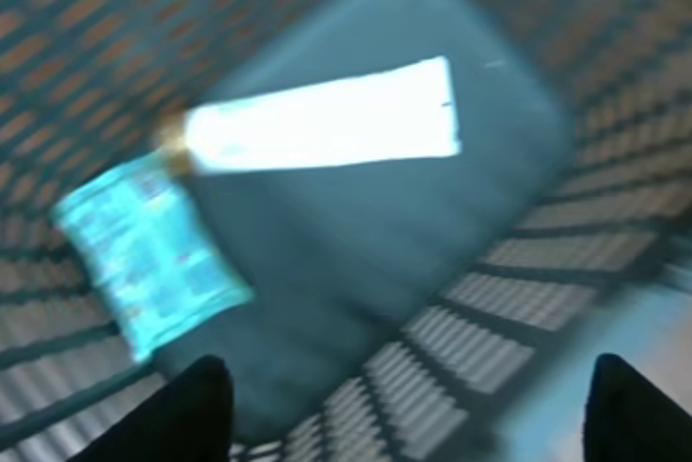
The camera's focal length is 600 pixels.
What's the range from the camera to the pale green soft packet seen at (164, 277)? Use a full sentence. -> The depth of the pale green soft packet seen at (164, 277) is 42.1 centimeters.
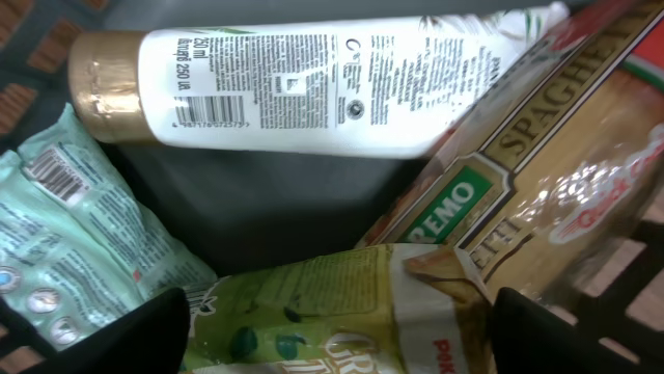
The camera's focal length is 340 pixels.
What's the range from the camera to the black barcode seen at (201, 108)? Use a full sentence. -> The depth of the black barcode seen at (201, 108) is 13.2 centimeters.
